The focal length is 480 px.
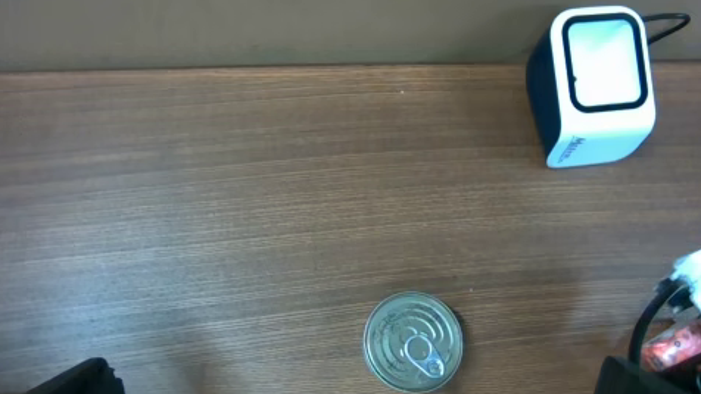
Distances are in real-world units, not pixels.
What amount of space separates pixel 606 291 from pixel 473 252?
0.12m

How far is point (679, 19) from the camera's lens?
47.0 centimetres

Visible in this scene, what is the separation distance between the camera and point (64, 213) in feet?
1.36

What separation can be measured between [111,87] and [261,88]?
0.14m

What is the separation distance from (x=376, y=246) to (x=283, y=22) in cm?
22.2

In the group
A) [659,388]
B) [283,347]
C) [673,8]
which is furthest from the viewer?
[673,8]

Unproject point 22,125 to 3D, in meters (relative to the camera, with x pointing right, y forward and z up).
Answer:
(-0.304, 0.446, 0.066)

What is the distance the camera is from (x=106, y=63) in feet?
1.56

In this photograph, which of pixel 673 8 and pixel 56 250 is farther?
pixel 673 8

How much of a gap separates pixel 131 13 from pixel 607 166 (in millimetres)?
459

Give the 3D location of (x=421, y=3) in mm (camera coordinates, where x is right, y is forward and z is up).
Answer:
(64, 433, 173)

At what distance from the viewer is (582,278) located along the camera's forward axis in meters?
0.41

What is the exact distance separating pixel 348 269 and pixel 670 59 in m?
0.42

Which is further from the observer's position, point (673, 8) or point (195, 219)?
point (673, 8)

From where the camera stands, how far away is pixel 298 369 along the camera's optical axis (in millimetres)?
375

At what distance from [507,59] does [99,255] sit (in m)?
0.43

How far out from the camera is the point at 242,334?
38.4cm

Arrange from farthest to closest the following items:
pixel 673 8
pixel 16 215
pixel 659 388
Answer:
pixel 673 8
pixel 16 215
pixel 659 388

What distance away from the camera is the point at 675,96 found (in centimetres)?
49.1

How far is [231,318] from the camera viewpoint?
1.273 feet

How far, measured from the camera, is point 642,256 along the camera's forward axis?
423 mm

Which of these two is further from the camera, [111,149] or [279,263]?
[111,149]

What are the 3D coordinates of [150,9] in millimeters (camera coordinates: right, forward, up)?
(-172, 419, 162)
